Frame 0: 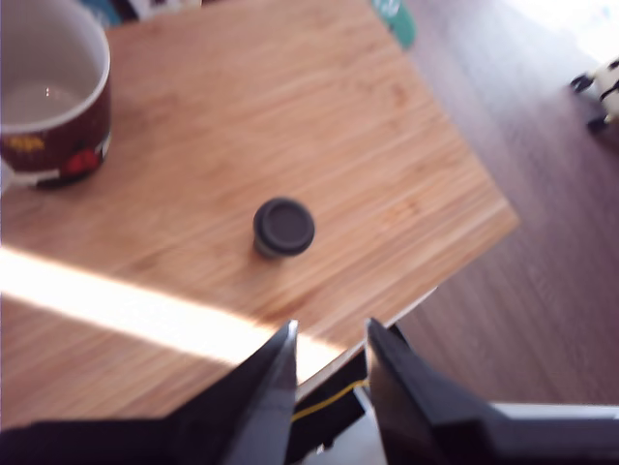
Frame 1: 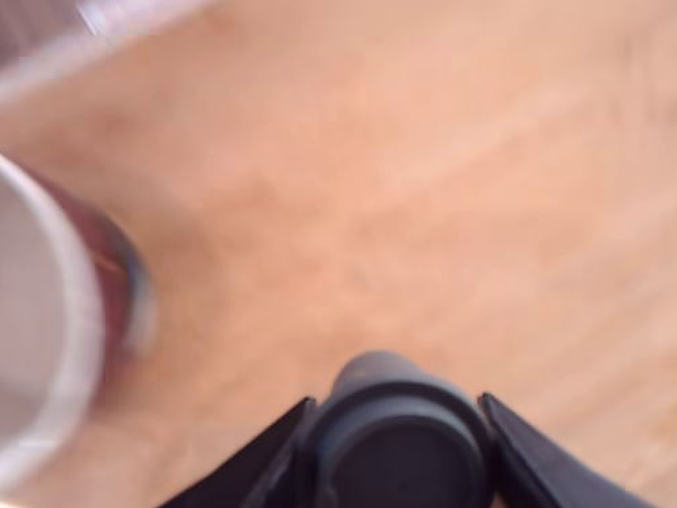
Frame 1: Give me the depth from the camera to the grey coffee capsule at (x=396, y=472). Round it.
around 0.10 meters
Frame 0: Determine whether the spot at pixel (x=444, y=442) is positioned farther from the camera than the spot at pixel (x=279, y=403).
no
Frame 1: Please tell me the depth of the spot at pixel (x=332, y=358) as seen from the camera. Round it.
around 0.21 meters
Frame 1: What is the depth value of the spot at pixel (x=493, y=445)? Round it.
around 0.11 meters
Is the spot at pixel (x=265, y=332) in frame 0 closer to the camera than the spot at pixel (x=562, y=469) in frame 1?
no
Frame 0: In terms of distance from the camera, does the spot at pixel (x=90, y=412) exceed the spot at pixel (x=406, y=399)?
yes
